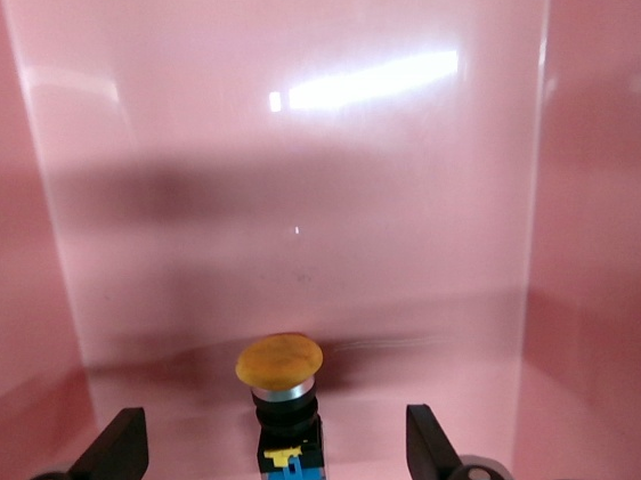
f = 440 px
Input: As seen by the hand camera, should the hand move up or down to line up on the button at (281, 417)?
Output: down
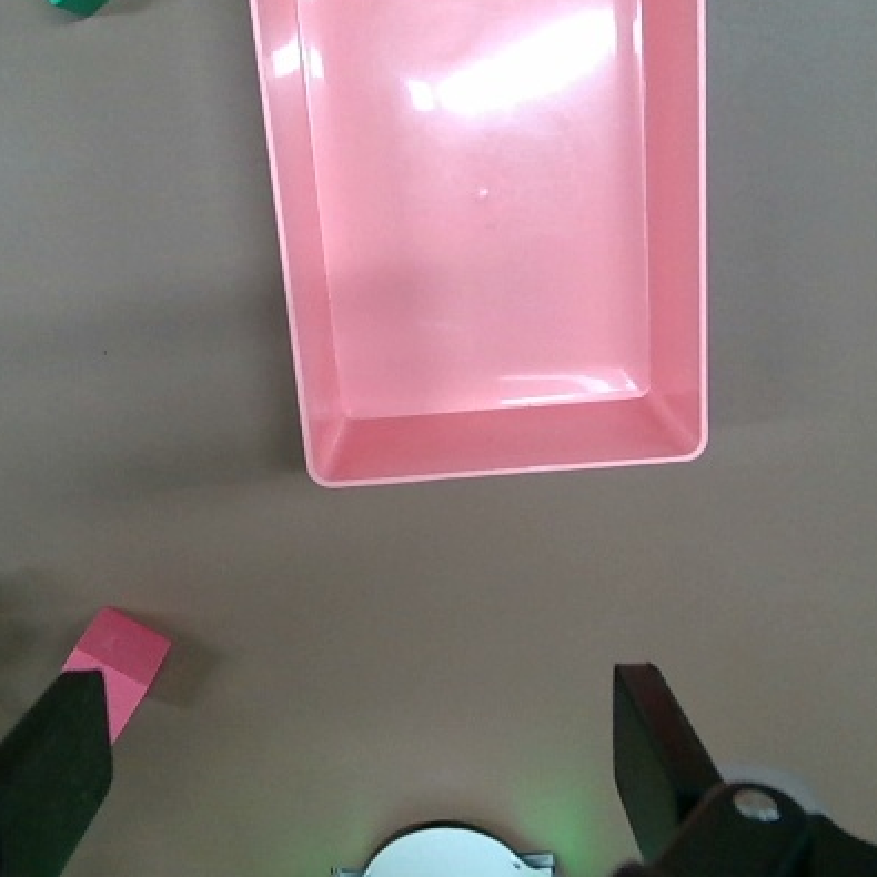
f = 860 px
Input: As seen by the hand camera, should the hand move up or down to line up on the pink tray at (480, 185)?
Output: up
